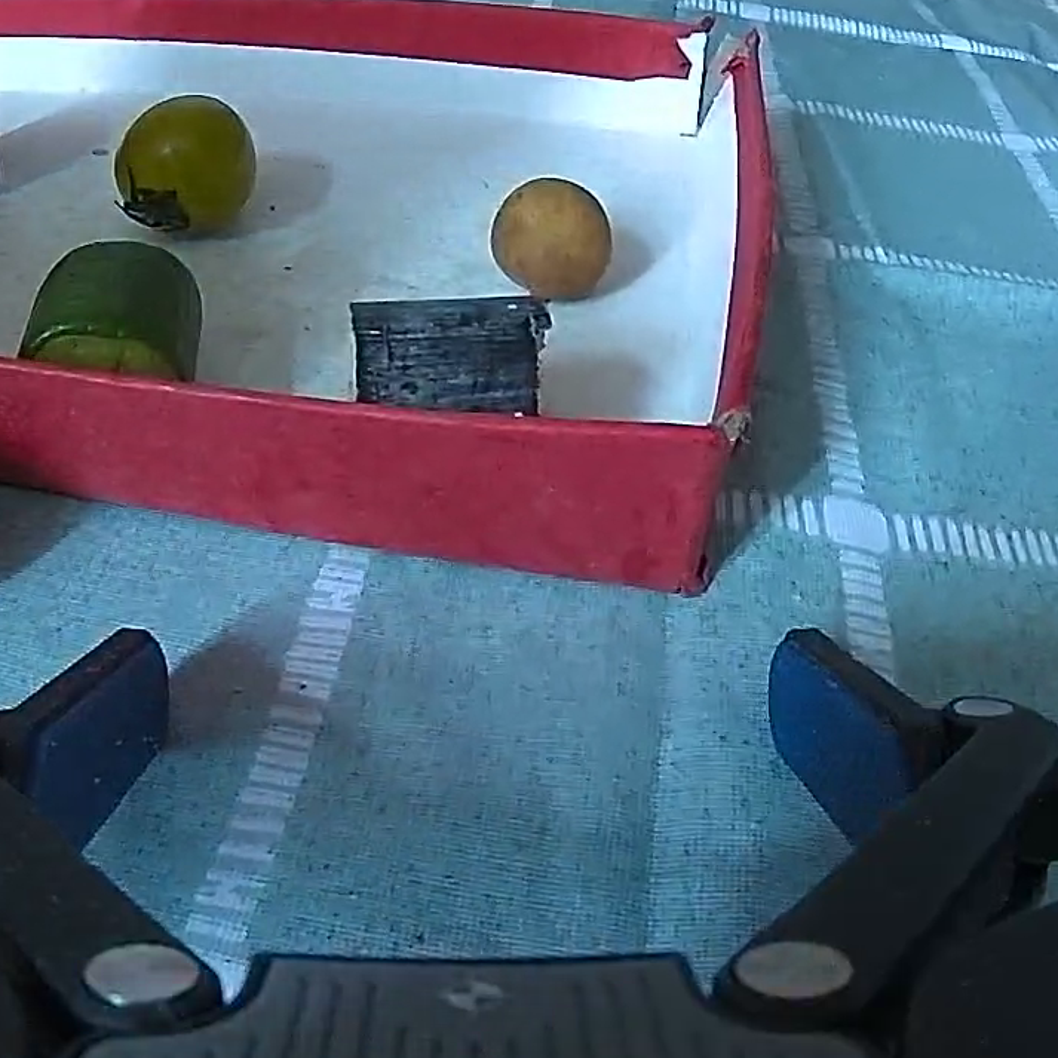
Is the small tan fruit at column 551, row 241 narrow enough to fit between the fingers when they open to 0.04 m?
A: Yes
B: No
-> A
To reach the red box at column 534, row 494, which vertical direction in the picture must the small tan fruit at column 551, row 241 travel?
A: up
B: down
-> B
